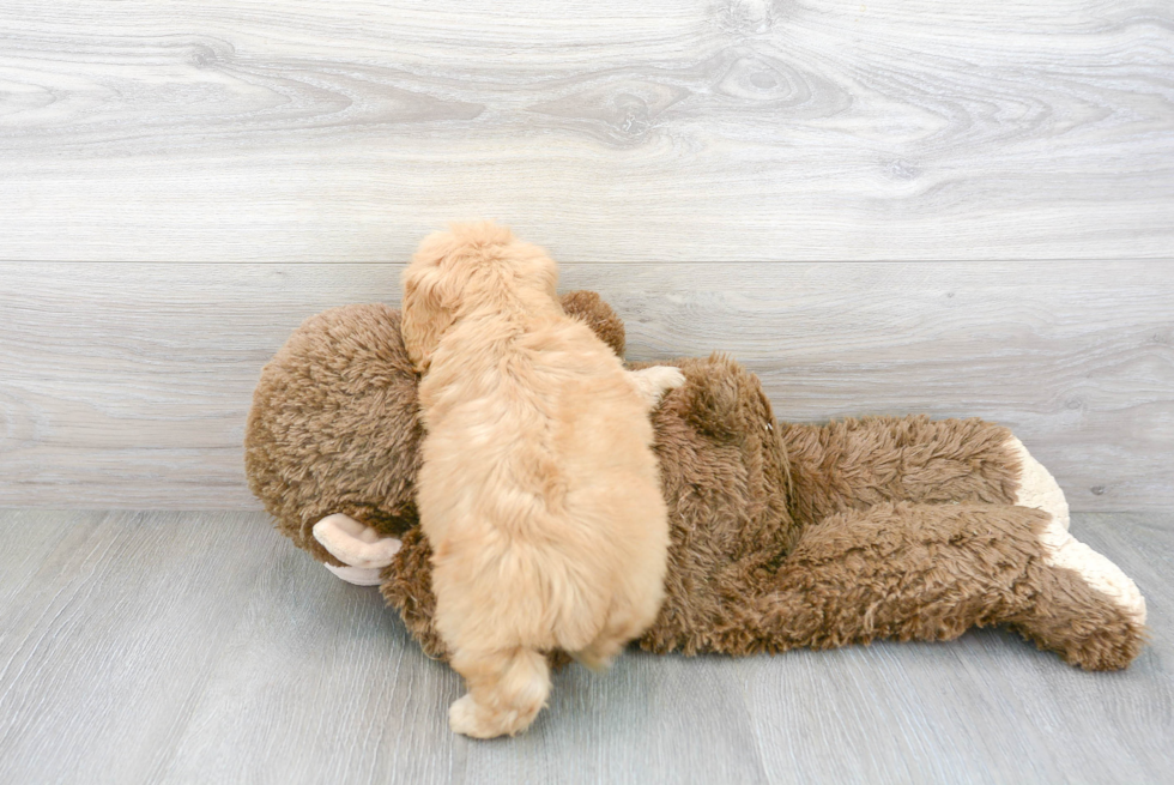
The real-world width of the plush stuffed animal is close to 20 cm.
The true width of the fluffy puppy near 527,475 is 14 cm.
Checking the plush stuffed animal against the fluffy puppy near 527,475, the one with less depth is the fluffy puppy.
